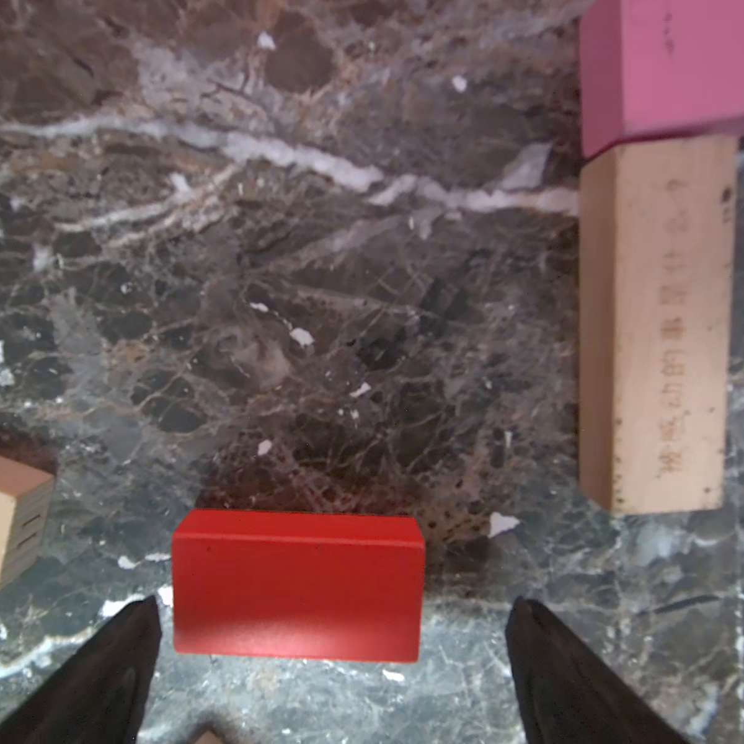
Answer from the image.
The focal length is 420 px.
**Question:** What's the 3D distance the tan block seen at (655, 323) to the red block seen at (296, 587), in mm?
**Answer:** Around 96 mm.

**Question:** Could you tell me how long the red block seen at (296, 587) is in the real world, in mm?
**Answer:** Around 57 mm.

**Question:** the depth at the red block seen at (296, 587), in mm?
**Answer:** Around 95 mm.

